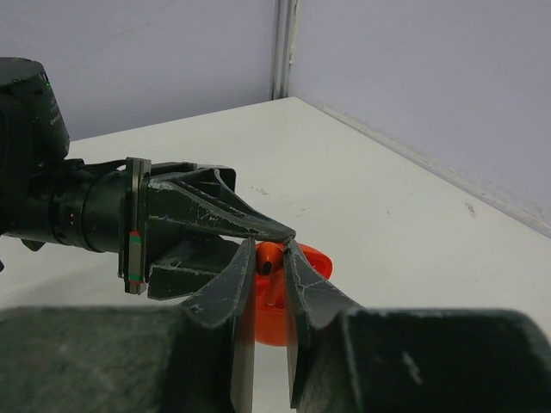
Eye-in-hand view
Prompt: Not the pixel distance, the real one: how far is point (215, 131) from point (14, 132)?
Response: around 42.8 centimeters

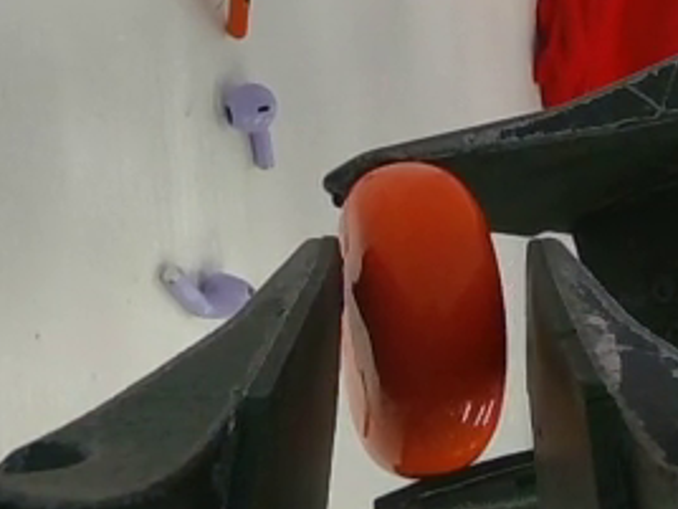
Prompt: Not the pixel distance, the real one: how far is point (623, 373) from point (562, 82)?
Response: around 55.1 centimeters

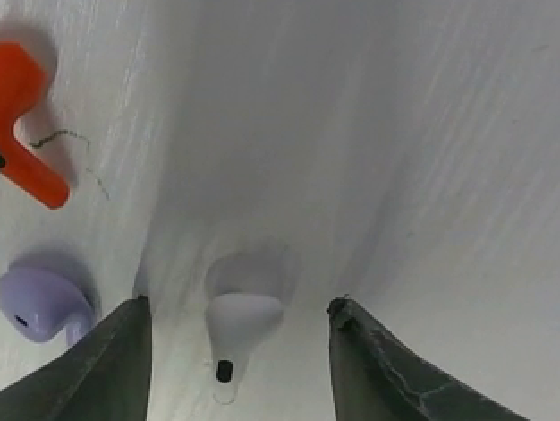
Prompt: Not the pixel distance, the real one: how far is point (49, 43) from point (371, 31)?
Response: around 5.5 centimeters

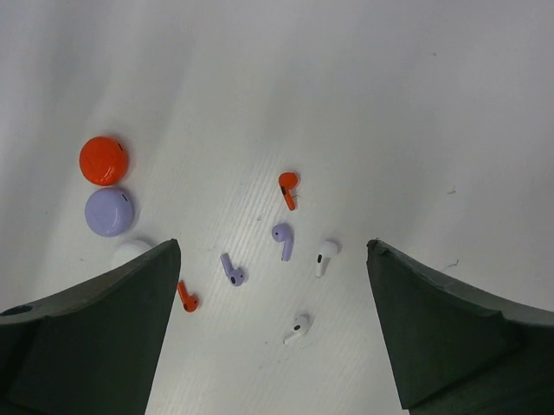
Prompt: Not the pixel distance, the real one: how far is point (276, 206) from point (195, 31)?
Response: around 18.0 centimeters

